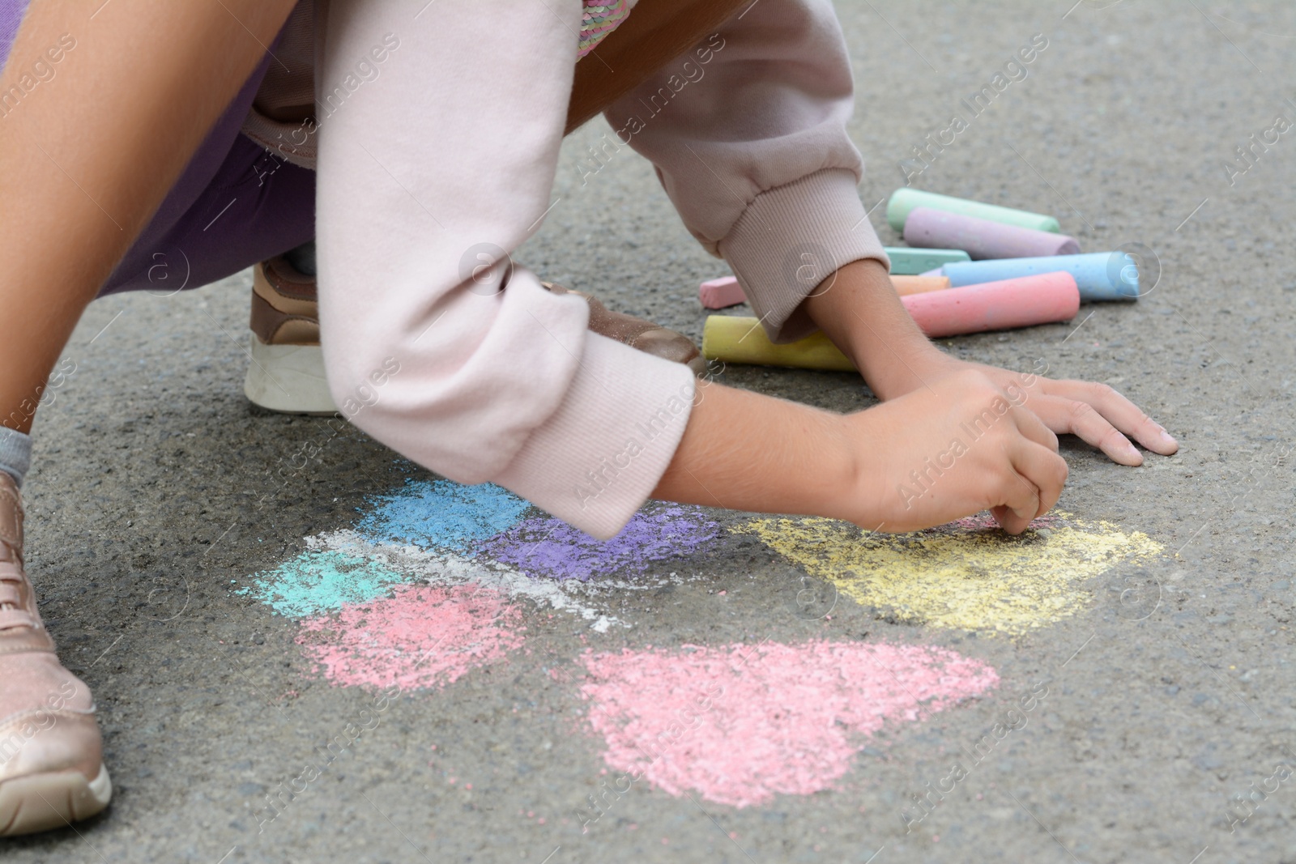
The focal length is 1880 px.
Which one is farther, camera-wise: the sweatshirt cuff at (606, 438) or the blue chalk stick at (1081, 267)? blue chalk stick
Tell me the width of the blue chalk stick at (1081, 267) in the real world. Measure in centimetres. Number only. 2.2
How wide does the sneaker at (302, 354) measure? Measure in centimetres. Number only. 7.2
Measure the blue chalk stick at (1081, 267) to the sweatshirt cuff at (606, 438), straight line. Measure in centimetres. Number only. 34.6
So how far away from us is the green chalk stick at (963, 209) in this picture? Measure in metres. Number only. 0.986
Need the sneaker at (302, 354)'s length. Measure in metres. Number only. 0.189
